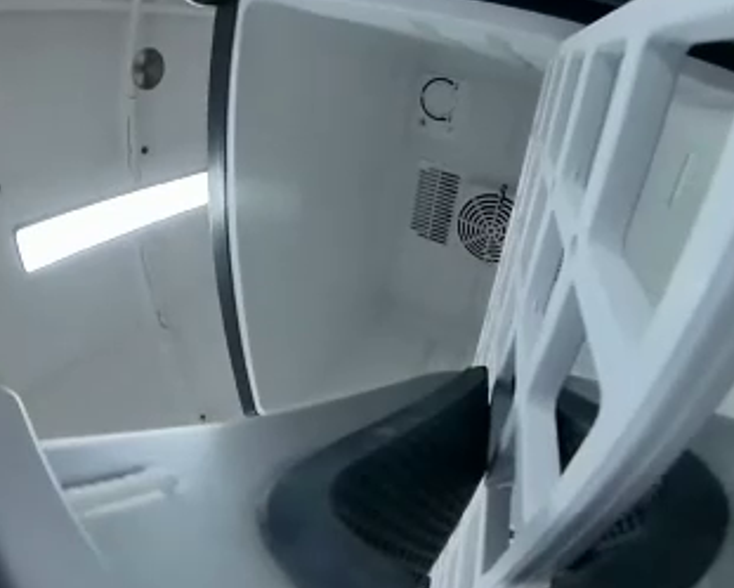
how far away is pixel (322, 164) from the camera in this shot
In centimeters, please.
About 29.3 cm
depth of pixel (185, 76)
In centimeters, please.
About 195.9 cm
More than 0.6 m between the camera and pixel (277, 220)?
No
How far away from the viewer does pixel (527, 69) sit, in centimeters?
About 25.9 cm
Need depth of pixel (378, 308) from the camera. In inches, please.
About 18.7 in
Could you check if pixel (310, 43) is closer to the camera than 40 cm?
Yes
